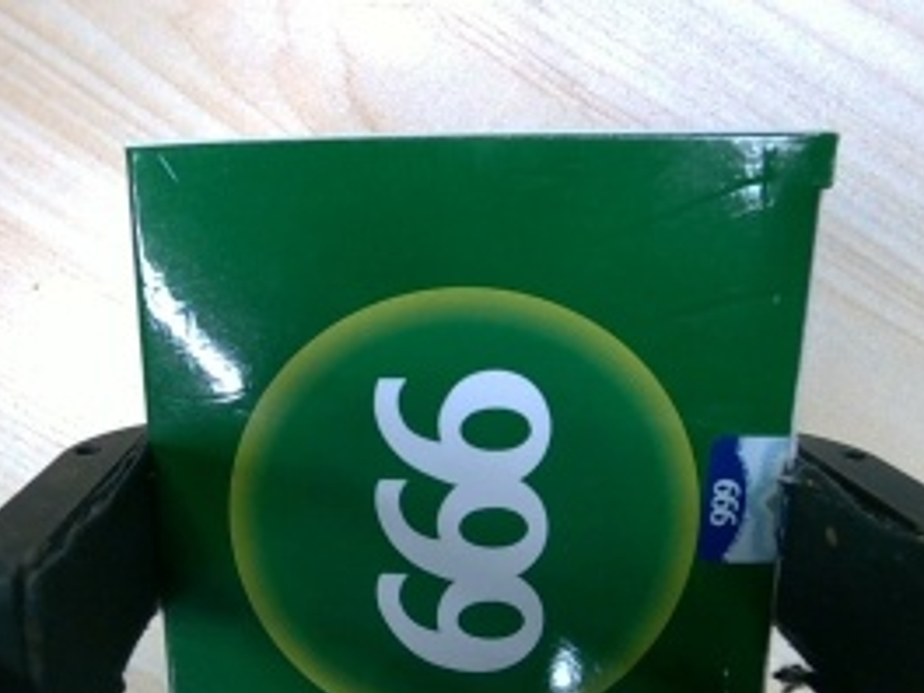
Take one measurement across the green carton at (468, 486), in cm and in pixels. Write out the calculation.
Actual size: about 6.9 cm
Endpoints: (158, 490), (774, 484)
Apparent size = sqrt((774 - 158)^2 + (490 - 484)^2) = 616 px
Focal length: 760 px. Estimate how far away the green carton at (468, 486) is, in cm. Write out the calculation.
Distance from the camera = focal length * actual size / apparent size = 760 * 6.9 / 616 = 8.5 cm
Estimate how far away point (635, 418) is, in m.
0.081
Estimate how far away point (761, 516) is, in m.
0.082
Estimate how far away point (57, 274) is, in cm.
16.3
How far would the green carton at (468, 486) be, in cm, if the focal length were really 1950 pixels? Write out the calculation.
Distance from the camera = focal length * actual size / apparent size = 1950 * 6.9 / 616 = 21.8 cm
